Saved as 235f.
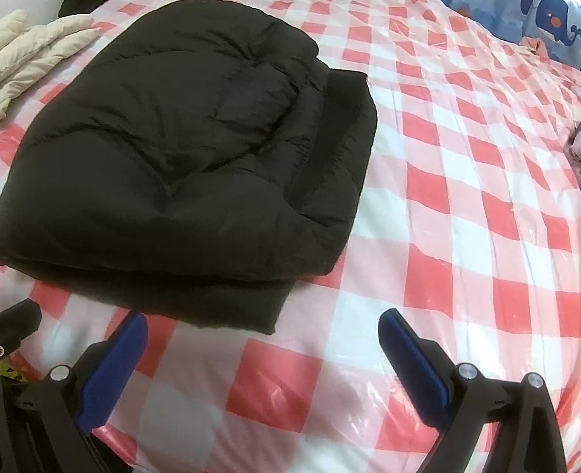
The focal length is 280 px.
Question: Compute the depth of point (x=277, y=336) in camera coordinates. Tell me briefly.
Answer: Point (x=277, y=336) has a depth from the camera of 19.3 centimetres.

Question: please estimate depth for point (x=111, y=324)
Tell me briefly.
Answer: Point (x=111, y=324) appears at a camera distance of 18.5 centimetres.

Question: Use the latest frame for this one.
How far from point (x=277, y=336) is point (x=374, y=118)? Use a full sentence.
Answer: Taking depth into account, point (x=374, y=118) and point (x=277, y=336) are 23.5 centimetres apart.

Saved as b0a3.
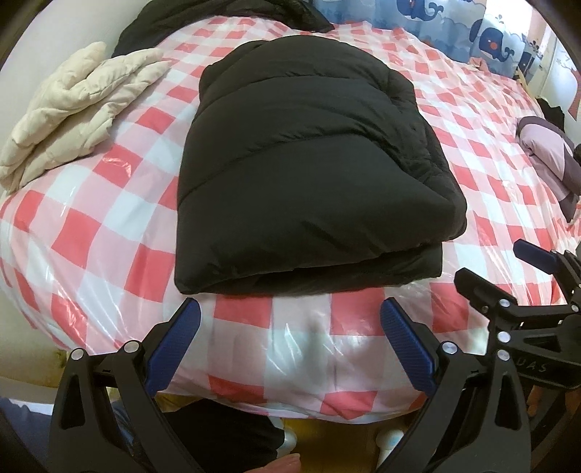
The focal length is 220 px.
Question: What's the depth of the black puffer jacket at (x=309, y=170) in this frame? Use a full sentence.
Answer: The distance between the lens and the black puffer jacket at (x=309, y=170) is 12.0 centimetres.

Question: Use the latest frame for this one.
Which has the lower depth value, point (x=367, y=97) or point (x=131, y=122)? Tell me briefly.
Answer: Depth-wise, of point (x=367, y=97) and point (x=131, y=122), the nearer is point (x=367, y=97).

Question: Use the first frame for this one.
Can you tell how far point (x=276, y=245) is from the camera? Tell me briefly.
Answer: Along the camera's viewing axis, point (x=276, y=245) is 15.0 centimetres out.

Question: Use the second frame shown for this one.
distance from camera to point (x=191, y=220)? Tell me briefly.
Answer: The depth of point (x=191, y=220) is 14.0 centimetres.

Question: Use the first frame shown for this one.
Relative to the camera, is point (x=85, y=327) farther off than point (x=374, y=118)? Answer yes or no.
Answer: no

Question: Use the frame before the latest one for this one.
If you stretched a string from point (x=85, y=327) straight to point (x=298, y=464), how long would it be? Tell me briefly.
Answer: As the crow flies, point (x=85, y=327) to point (x=298, y=464) is 19.8 centimetres.

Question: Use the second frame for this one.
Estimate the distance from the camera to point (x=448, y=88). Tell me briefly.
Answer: Along the camera's viewing axis, point (x=448, y=88) is 47.8 centimetres out.

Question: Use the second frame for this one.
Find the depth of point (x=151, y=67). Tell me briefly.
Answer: The camera sees point (x=151, y=67) at a depth of 27.0 centimetres.

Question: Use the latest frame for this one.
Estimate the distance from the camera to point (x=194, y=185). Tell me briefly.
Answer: The picture puts point (x=194, y=185) at a depth of 14.5 centimetres.

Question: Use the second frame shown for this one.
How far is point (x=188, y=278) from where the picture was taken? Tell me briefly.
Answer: The camera sees point (x=188, y=278) at a depth of 13.6 centimetres.

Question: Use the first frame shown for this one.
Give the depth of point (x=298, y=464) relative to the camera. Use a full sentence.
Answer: Relative to the camera, point (x=298, y=464) sits at a depth of 14.8 centimetres.

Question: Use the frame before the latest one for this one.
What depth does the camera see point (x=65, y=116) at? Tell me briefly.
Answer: The depth at point (x=65, y=116) is 12.5 centimetres.

